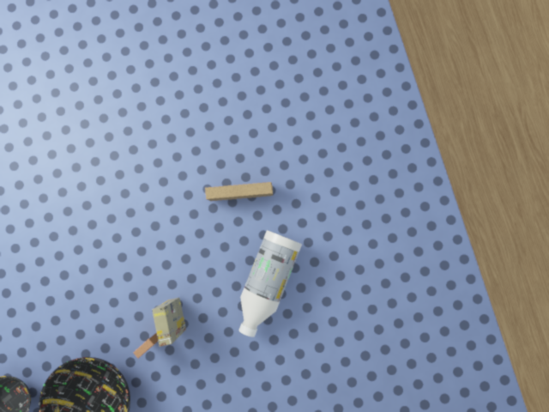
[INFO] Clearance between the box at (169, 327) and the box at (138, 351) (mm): 15
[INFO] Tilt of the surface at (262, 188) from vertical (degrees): 90
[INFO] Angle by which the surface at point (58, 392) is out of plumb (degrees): 41
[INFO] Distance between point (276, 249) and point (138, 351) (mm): 288
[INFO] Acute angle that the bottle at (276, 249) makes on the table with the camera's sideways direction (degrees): 68
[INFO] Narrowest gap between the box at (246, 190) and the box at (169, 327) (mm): 190
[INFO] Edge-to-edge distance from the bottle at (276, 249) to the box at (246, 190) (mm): 65
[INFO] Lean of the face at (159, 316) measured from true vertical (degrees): 90
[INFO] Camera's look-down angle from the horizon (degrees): 86
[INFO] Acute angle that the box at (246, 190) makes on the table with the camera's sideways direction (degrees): 5
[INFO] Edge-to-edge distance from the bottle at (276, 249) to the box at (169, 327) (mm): 103
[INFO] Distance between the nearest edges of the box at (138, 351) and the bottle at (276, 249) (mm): 139
